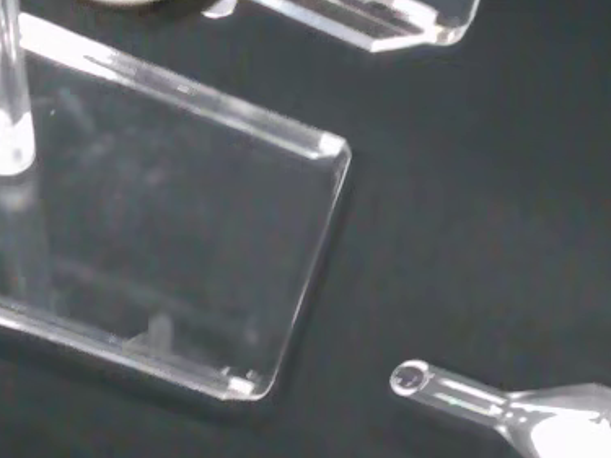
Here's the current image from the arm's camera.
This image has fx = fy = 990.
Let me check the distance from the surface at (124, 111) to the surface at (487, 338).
About 14 cm.
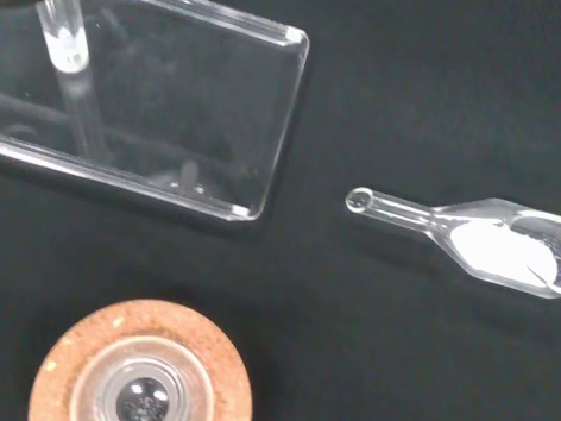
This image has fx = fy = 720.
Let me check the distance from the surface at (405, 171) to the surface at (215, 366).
About 13 cm.
